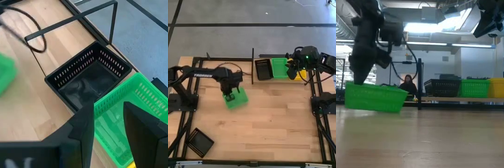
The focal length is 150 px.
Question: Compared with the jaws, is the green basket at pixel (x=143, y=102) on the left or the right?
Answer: right

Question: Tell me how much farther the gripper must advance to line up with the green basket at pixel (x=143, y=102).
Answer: 8.5 inches

